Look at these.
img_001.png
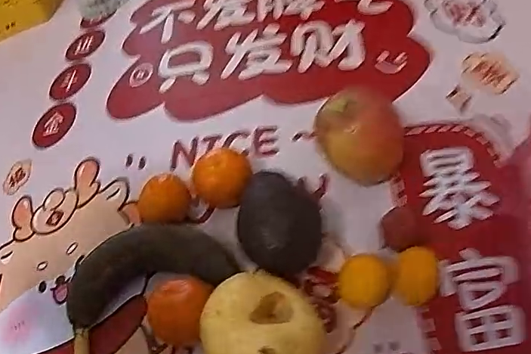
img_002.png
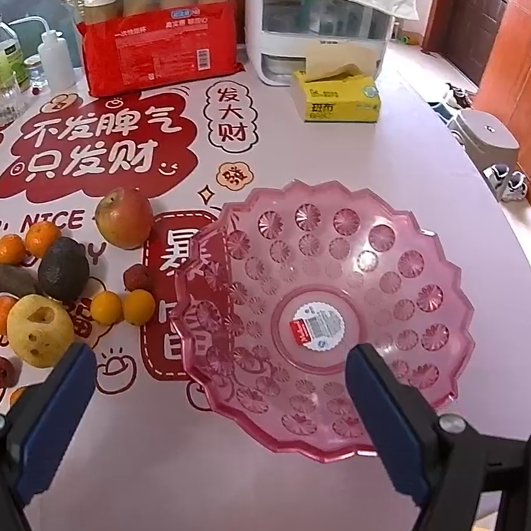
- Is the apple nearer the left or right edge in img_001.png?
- right
